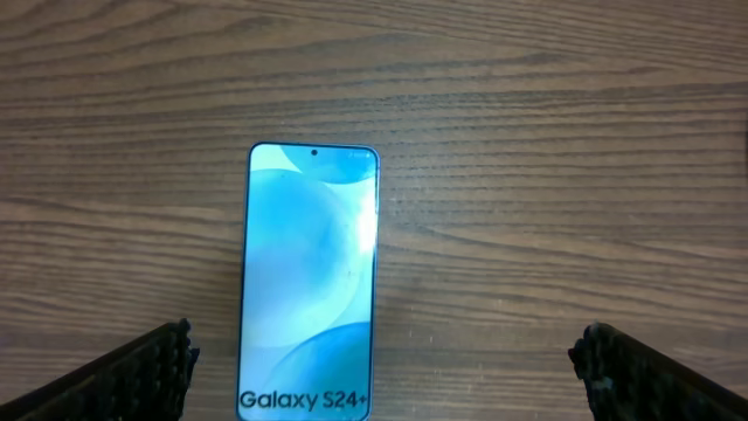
gap between jaw tips and the phone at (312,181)? A rough figure will do.
~0.14 meters
